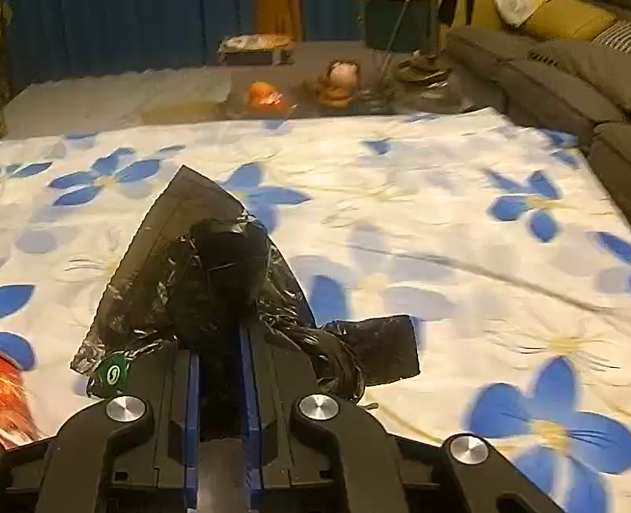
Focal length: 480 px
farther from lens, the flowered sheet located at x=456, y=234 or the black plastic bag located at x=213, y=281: the flowered sheet
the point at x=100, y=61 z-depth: 110.8 inches
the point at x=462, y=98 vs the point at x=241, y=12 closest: the point at x=462, y=98
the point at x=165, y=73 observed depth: 112.3 inches
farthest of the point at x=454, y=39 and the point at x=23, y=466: the point at x=454, y=39
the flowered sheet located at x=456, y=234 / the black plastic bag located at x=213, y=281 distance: 10.3 inches
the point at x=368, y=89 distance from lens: 43.5 inches
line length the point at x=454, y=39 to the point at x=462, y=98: 66.5 inches
